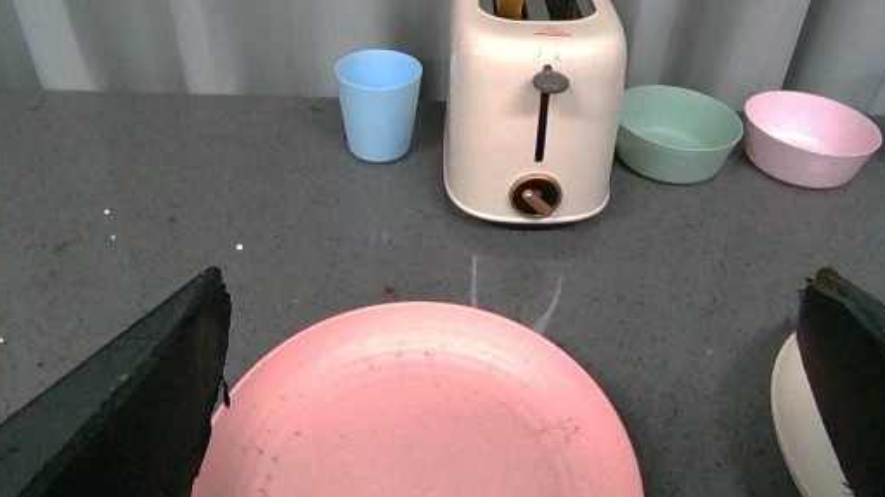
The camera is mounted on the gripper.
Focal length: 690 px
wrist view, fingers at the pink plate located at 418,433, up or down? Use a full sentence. Per the wrist feed, pointing the jaws at the pink plate located at 418,433 needs a move down.
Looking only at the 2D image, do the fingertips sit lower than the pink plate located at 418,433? No.
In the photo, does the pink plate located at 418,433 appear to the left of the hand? Yes.
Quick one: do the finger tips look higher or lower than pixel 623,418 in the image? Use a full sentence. In the image, the finger tips appear higher than pixel 623,418.
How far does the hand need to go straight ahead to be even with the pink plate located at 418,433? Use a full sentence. Depth-wise, along the approach, the pink plate located at 418,433 lies in front of the fingers by 0.188 meters.
